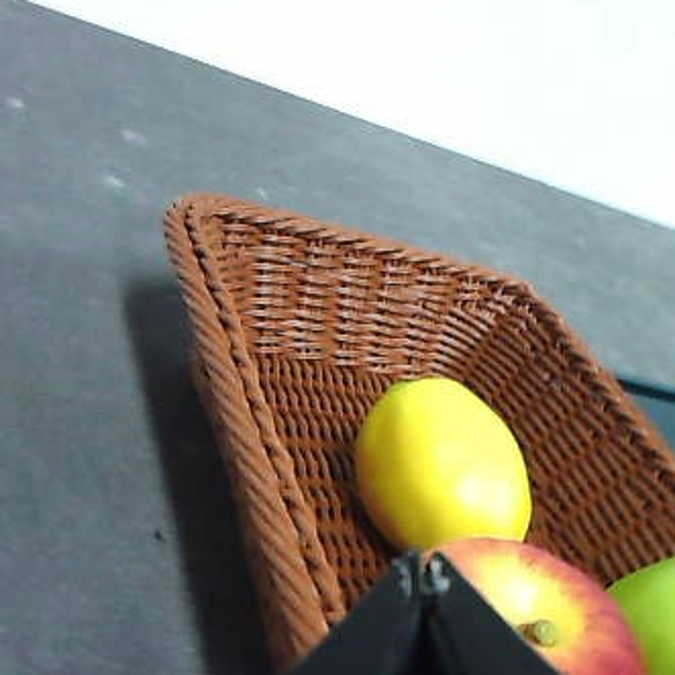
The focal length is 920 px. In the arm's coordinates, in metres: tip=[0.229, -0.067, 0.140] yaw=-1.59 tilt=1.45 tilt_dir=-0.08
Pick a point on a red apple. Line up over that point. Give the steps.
Red apple: pixel (555, 616)
Spot straight below the gripper: below the picture
Gap right in the picture ≈ 0.062 m
Gap up in the picture ≈ 0.085 m
Picture right, in the arm's axes = (cos(yaw), sin(yaw)) = (cos(-1.59), sin(-1.59)) = (-0.019, -1.000)
Picture up, in the arm's axes = (-sin(yaw), cos(yaw)) = (1.000, -0.019)
Move = gap right × picture right + gap up × picture up = 0.062 × (-0.019, -1.000) + 0.085 × (1.000, -0.019) = (0.084, -0.064) m
Target = tip + move = (0.229, -0.067) + (0.084, -0.064) = (0.313, -0.131) m
Distance to move = √(0.084² + (-0.064)²) = 0.106 m
Lined up before the move (within 0.02 m)? 0.106 ≥ 0.02, so no
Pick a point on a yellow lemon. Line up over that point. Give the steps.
Yellow lemon: pixel (441, 461)
Spot straight below the gripper: below the picture
Gap right in the picture ≈ 0.038 m
Gap up in the picture ≈ 0.160 m
Picture right, in the arm's axes = (cos(yaw), sin(yaw)) = (cos(-1.59), sin(-1.59)) = (-0.019, -1.000)
Picture up, in the arm's axes = (-sin(yaw), cos(yaw)) = (1.000, -0.019)
Move = gap right × picture right + gap up × picture up = 0.038 × (-0.019, -1.000) + 0.160 × (1.000, -0.019) = (0.159, -0.041) m
Target = tip + move = (0.229, -0.067) + (0.159, -0.041) = (0.388, -0.108) m
Distance to move = √(0.159² + (-0.041)²) = 0.164 m
Lined up before the move (within 0.02 m)? 0.164 ≥ 0.02, so no
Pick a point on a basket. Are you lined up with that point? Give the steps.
Basket: pixel (296, 345)
Spot straight below the gripper: below the picture
Gap right in the picture ≈ -0.013 m
Gap up in the picture ≈ 0.273 m
Picture right, in the arm's axes = (cos(yaw), sin(yaw)) = (cos(-1.59), sin(-1.59)) = (-0.019, -1.000)
Picture up, in the arm's axes = (-sin(yaw), cos(yaw)) = (1.000, -0.019)
Move = gap right × picture right + gap up × picture up = -0.013 × (-0.019, -1.000) + 0.273 × (1.000, -0.019) = (0.273, 0.008) m
Target = tip + move = (0.229, -0.067) + (0.273, 0.008) = (0.502, -0.059) m
Distance to move = √(0.273² + 0.008²) = 0.273 m
Lined up (within 0.02 m)? 0.273 ≥ 0.02, so no
